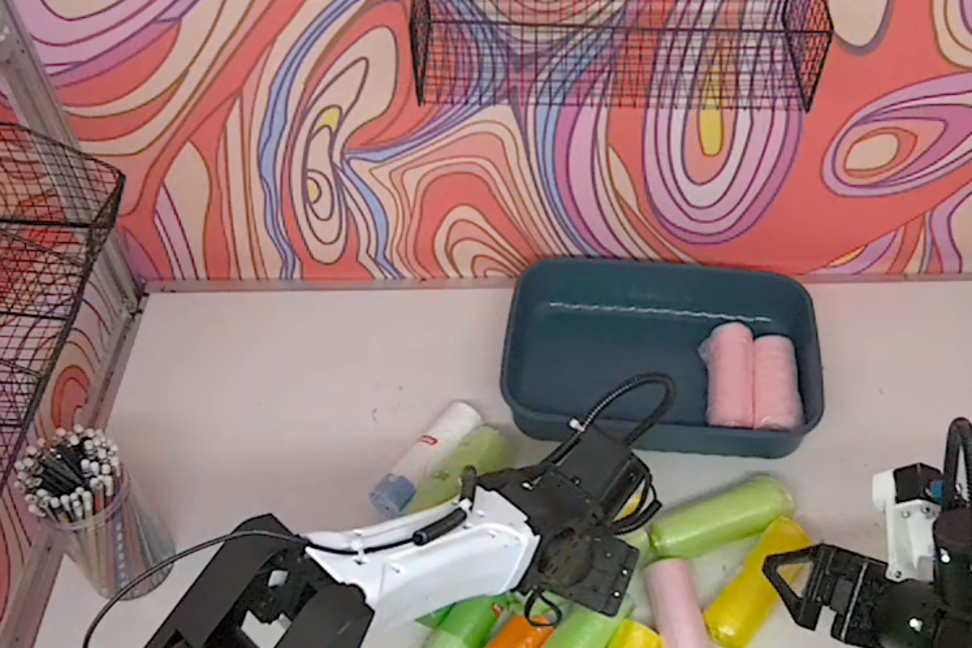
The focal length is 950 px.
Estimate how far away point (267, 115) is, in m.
1.075
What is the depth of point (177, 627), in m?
0.511
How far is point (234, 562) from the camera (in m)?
0.511
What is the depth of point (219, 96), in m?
1.054
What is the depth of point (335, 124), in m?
1.087
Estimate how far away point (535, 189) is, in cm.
115.9
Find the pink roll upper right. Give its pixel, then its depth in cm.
(728, 353), 109.6 cm
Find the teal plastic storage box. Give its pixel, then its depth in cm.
(565, 319), 118.2 cm
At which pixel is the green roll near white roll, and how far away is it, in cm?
(480, 448), 100.0 cm
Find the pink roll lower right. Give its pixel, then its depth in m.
(776, 397), 1.066 m
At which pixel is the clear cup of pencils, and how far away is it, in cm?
(76, 476), 87.1 cm
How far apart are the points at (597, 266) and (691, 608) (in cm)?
49.4
